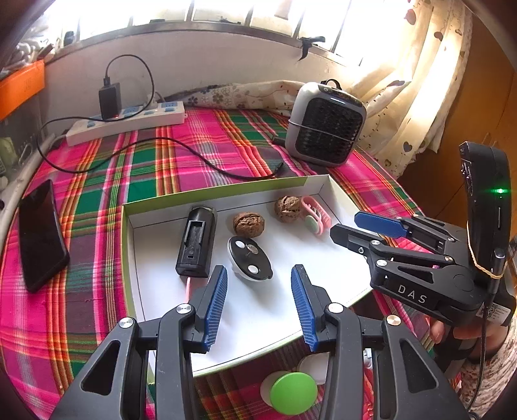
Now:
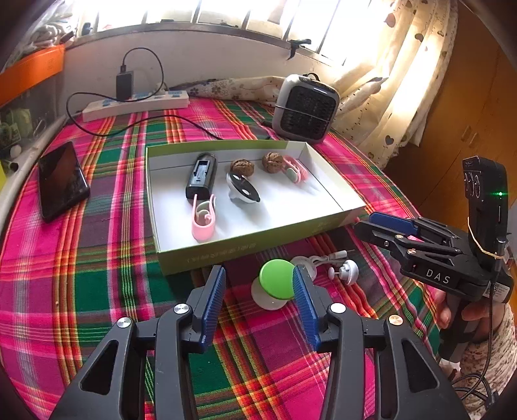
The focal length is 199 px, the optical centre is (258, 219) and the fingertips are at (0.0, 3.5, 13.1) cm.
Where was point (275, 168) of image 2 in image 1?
[291, 218]
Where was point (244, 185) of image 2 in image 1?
[250, 258]
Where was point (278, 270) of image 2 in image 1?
[292, 388]
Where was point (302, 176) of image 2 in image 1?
[324, 225]
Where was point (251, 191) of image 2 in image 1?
[261, 264]
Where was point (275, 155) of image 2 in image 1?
[292, 202]
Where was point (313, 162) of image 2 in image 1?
[337, 202]
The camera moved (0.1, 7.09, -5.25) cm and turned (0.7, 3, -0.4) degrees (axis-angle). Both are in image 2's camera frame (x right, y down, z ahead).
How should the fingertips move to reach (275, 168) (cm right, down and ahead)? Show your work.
Same point in image 1: (291, 218)
Lens distortion: small
Without the rotation = (291, 218) rotated by (-0.7, -3, 0.4) degrees = (280, 221)
Disparity in y = 221 - 168 = 53 px
Pixels from centre = 221 - 219 = 2 px
Depth = (focal length * move down - pixels from centre * move ahead) / disparity = (199 * 7.09 - 2 * (-5.25)) / 53 = (1410.91 - (-10.5)) / 53 = 1421.41 / 53 = 26.8 cm
Right of the camera: about 2.4 cm
Down from the camera: about -7.1 cm
From the fingertips = (right, down, depth) - fingertips = (2.4, -7.1, 26.8) - (0.0, 3.5, 13.1) = (2.4, -10.6, 13.7) cm
Would closing now pinch that exact spot? no
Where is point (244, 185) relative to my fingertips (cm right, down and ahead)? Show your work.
Same point in image 1: (250, 258)
Lens distortion: small
Without the rotation = (250, 258) rotated by (-0.7, -3, 0.4) degrees = (239, 261)
Disparity in y = 261 - 185 = 76 px
Pixels from centre = 261 - 219 = 42 px
Depth = (focal length * move down - pixels from centre * move ahead) / disparity = (199 * 7.09 - 42 * (-5.25)) / 76 = (1410.91 - (-220.5)) / 76 = 1631.41 / 76 = 21.5 cm
Right of the camera = (x - centre x) * depth / focal length = (244 - 258) * 21.5 / 199 = -1.5 cm
Down from the camera = (y - centre y) * depth / focal length = (185 - 219) * 21.5 / 199 = -3.7 cm
From the fingertips = (right, down, depth) - fingertips = (-1.5, -3.7, 21.5) - (0.0, 3.5, 13.1) = (-1.5, -7.2, 8.4) cm
Would closing now pinch that exact spot? no
